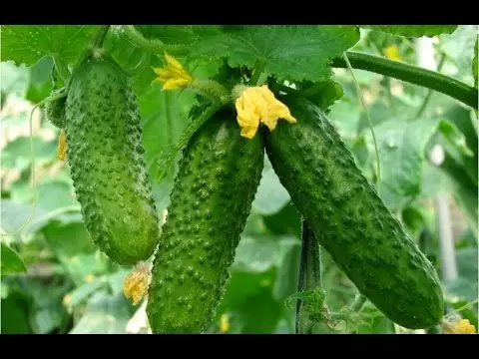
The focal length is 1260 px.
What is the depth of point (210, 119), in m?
0.551
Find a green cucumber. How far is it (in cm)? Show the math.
Position in the image: (352, 217)
Opposite edges: (280, 100), (430, 325)
Size in the image = √((430 − 280)² + (325 − 100)²) = 270 px
Physical size ≈ 11.4 cm
Distance from the camera = focal length × physical size / size in the image = 1260 × 11.4 / 270 = 53.2 cm
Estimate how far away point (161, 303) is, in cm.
51.6
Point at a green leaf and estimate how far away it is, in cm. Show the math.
Position in the image: (281, 49)
Opposite edges: (192, 49), (355, 43)
Size in the image = √((355 − 192)² + (49 − 43)²) = 163 px
Physical size ≈ 7.0 cm
Distance from the camera = focal length × physical size / size in the image = 1260 × 7.0 / 163 = 54.1 cm
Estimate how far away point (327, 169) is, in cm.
53.7
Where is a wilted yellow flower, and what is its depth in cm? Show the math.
Position in the image: (259, 110)
Opposite edges: (237, 110), (288, 110)
Size in the image = 288 − 237 = 51 px
Physical size ≈ 2.1 cm
Distance from the camera = focal length × physical size / size in the image = 1260 × 2.1 / 51 = 51.9 cm
